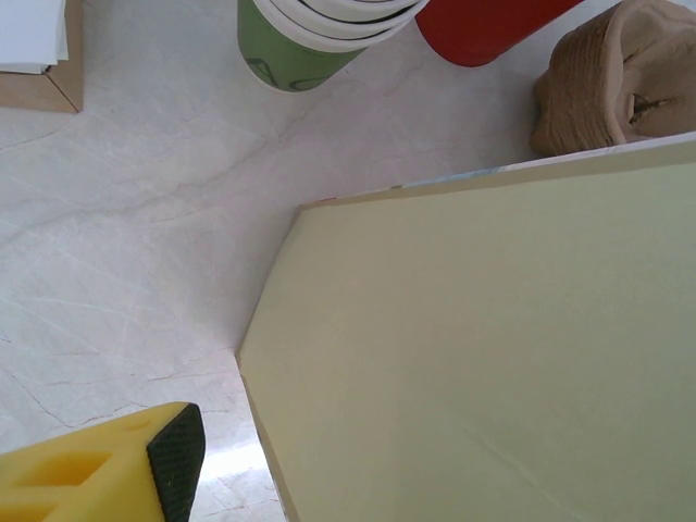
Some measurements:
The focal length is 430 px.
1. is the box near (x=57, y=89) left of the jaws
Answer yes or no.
Yes
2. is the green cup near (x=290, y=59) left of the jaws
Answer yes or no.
Yes
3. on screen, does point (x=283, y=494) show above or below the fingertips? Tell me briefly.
In the image, point (x=283, y=494) is below the fingertips.
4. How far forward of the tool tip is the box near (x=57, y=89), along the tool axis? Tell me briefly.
Close to 15.5 cm.
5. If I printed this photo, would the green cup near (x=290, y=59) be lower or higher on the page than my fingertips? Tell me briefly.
In the photo, the green cup near (x=290, y=59) appears higher than the fingertips.
